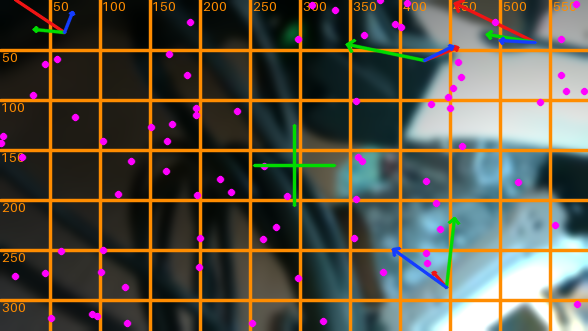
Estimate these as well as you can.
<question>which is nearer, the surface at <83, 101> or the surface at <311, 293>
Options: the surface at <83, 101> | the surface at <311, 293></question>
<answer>the surface at <311, 293></answer>
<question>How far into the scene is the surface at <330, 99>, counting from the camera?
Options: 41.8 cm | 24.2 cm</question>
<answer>24.2 cm</answer>
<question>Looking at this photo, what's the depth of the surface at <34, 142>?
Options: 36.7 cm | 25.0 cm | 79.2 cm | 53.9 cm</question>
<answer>53.9 cm</answer>
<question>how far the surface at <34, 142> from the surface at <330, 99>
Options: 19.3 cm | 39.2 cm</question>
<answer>39.2 cm</answer>
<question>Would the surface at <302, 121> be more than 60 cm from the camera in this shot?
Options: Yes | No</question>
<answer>No</answer>
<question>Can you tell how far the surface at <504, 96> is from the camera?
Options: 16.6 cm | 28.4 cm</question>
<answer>28.4 cm</answer>
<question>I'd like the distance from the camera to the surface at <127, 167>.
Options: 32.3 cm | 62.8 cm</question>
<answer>62.8 cm</answer>
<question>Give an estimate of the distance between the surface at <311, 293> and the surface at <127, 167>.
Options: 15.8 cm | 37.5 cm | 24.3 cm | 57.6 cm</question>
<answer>57.6 cm</answer>
